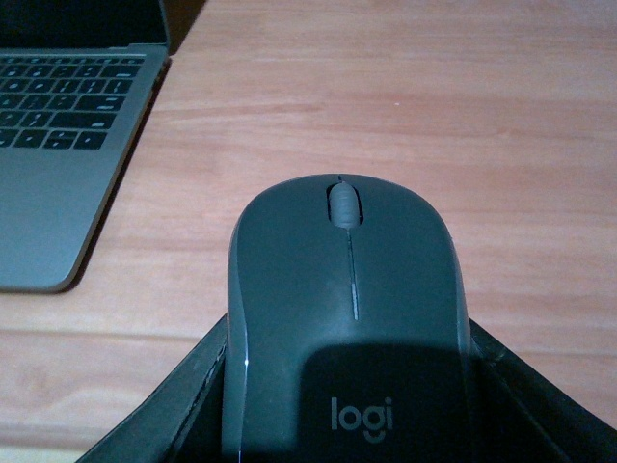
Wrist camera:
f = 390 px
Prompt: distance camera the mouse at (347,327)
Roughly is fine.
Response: 7 centimeters

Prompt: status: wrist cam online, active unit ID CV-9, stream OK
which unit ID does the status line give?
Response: CV-9

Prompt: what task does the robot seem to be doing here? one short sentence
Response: It seems to be picking up or placing a computer mouse on a wooden table.

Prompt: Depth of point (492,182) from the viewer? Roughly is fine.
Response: 24 centimeters

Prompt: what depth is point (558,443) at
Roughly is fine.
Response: 6 centimeters

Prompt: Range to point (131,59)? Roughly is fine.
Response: 29 centimeters

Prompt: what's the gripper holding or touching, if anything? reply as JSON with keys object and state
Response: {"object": "computer mouse", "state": "between the gripper fingers, looks held"}

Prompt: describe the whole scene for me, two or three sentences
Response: A dark computer mouse with a logi logo is close to the camera at the bottom of the frame, between dark gripper fingers. Behind it is a light wood surface with visible grain. Part of a gray laptop with black keys is at the upper left.

